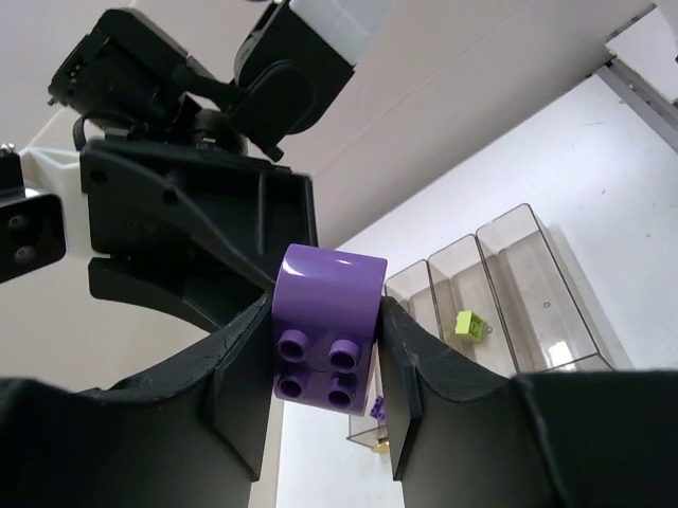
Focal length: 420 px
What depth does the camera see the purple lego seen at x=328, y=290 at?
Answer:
12.1 centimeters
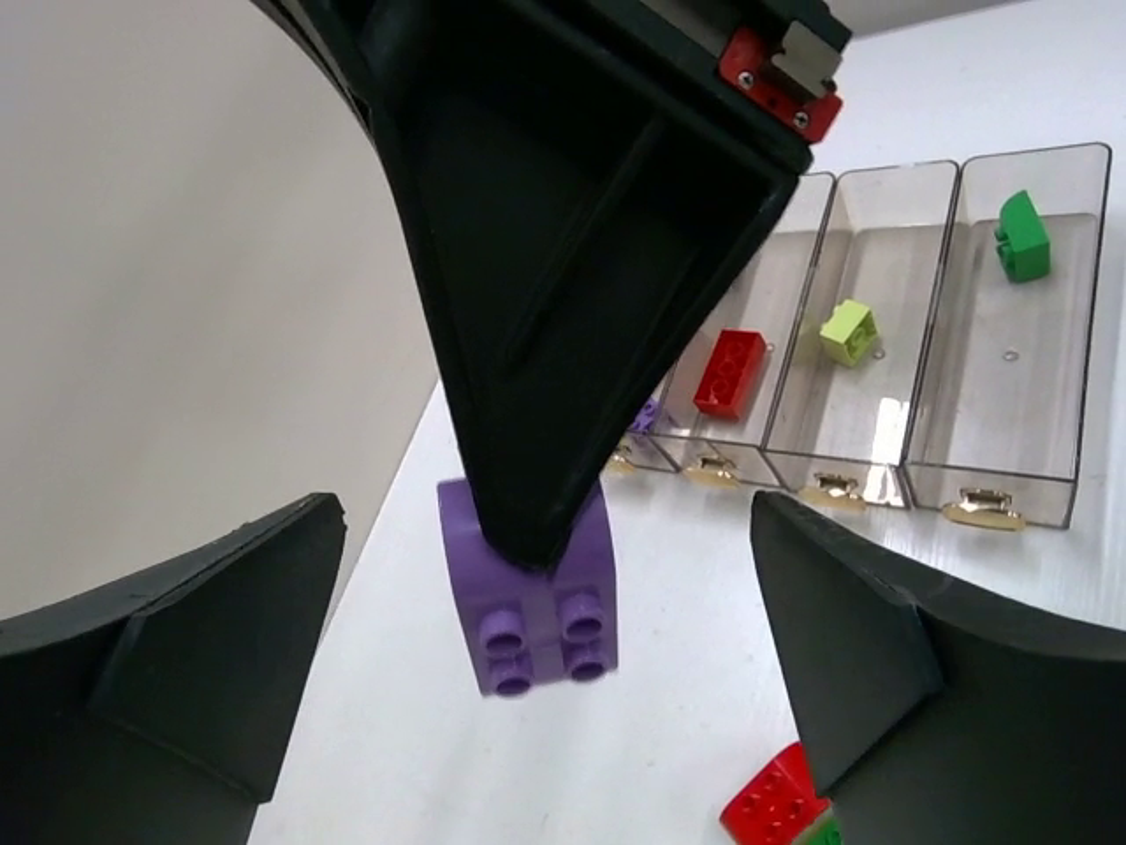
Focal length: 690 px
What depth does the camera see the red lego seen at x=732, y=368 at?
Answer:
50.5 centimeters
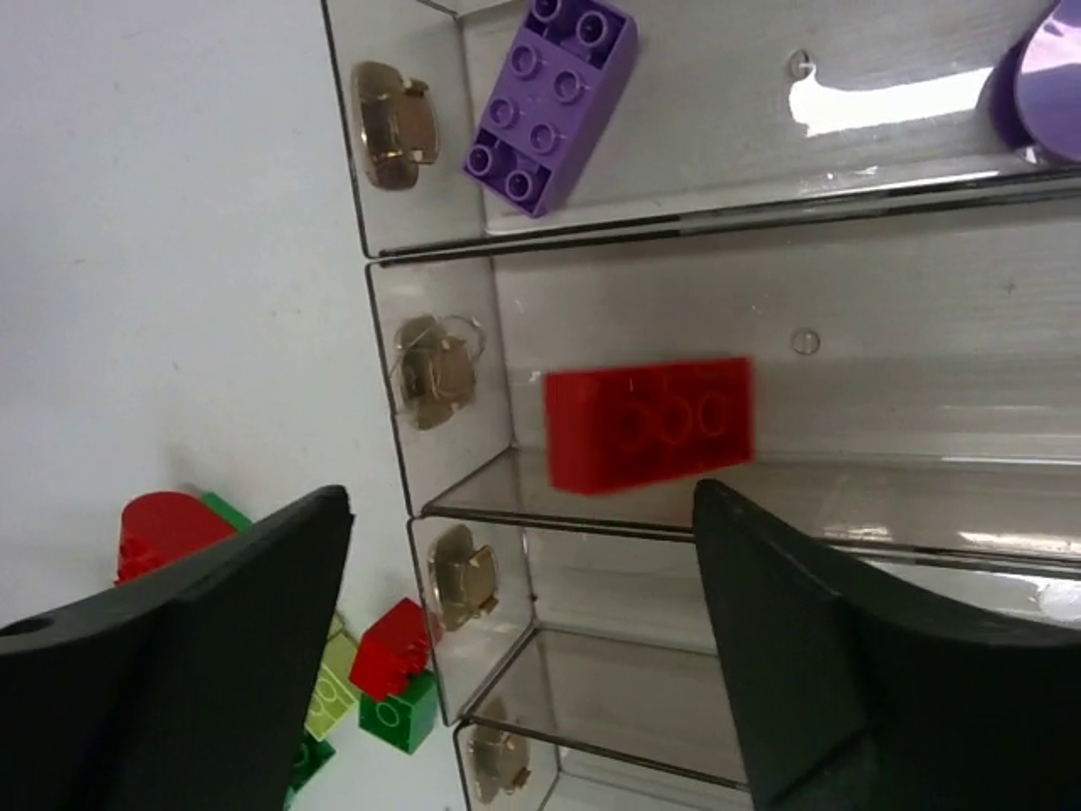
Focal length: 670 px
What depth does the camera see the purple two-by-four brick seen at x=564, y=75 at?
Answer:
19.4 centimeters
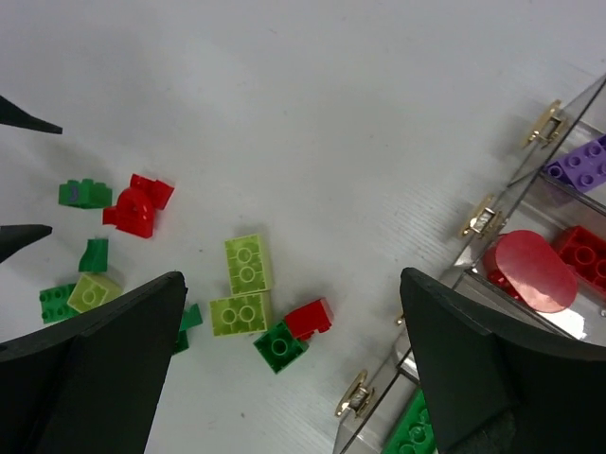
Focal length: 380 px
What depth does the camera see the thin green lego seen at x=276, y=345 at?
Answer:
30.3 centimeters
